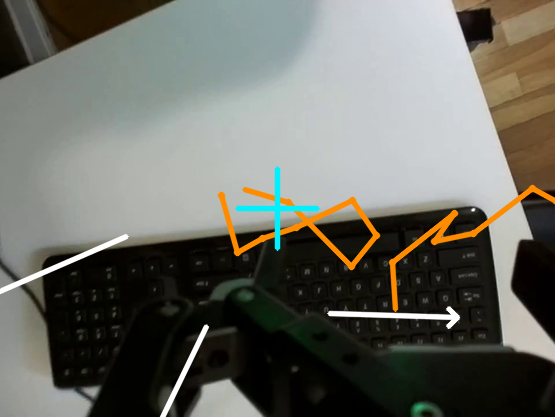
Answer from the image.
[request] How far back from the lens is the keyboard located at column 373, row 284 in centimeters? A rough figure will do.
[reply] Around 40 centimeters.
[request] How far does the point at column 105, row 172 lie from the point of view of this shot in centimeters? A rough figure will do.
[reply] Somewhere near 46 centimeters.
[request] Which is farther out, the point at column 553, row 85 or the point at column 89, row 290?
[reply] The point at column 553, row 85 is further.
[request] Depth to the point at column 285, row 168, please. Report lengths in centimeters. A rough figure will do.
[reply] I'd say 43 centimeters.
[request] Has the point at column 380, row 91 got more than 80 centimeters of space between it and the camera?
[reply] No
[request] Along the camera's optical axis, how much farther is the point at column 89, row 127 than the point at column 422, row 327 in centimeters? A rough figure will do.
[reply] The point at column 89, row 127 is farther by 7 centimeters.
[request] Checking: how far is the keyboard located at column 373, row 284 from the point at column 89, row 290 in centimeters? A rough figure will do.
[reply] It's about 29 centimeters.
